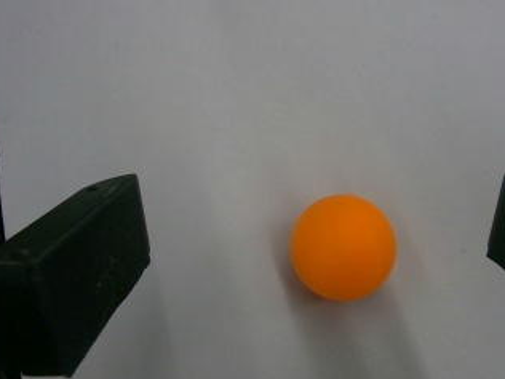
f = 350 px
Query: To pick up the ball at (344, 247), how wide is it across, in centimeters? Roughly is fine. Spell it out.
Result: four centimetres
